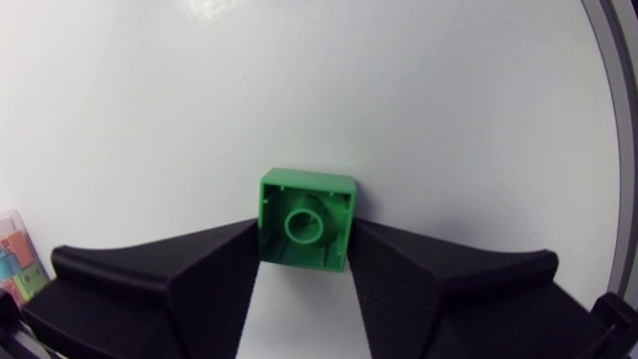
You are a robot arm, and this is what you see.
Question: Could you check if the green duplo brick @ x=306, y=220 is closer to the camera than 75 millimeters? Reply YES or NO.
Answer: NO.

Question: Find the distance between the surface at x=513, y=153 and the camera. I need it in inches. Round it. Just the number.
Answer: 4

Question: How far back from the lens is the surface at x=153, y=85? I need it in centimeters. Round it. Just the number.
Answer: 11

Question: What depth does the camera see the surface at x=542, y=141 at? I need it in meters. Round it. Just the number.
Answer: 0.10

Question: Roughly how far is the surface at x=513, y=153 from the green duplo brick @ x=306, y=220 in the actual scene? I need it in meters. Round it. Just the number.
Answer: 0.10

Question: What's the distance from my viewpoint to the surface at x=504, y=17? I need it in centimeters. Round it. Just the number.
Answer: 9

